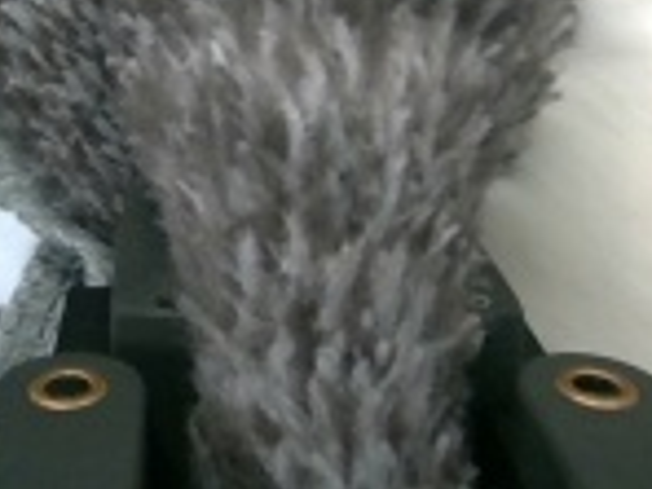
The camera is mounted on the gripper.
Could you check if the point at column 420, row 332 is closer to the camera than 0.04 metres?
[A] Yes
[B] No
[B] No
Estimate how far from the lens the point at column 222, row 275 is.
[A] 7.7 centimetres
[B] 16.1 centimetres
[A] 7.7 centimetres
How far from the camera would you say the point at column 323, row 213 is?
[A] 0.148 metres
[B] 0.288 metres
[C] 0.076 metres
[C] 0.076 metres
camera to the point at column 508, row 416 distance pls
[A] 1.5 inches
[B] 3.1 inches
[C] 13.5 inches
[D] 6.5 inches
[B] 3.1 inches
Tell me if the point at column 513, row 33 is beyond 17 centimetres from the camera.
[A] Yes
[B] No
[B] No
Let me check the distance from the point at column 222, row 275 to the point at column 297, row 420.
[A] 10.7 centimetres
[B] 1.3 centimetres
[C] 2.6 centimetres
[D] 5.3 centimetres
[B] 1.3 centimetres
